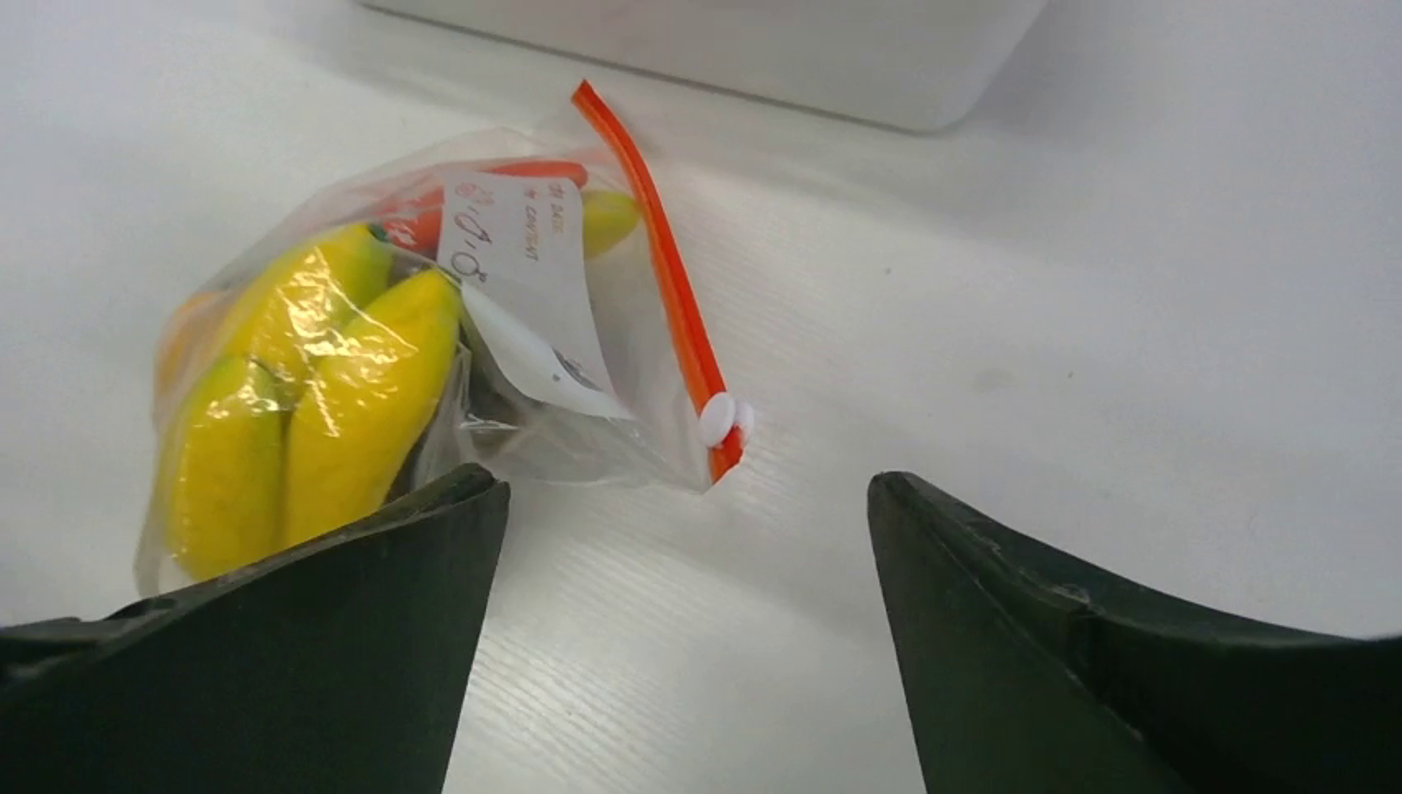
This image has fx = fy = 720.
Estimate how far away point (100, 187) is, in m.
0.401
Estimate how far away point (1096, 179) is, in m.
0.364
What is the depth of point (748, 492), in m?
0.338
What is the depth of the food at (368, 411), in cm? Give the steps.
Real size: about 3.5 cm
Opposite edges: (309, 380), (417, 437)
Size in pixels = sqrt((417 - 309)^2 + (437 - 380)^2) = 122 px
Depth = focal length * real size / size in pixels = 720 * 3.5 / 122 = 20.7 cm
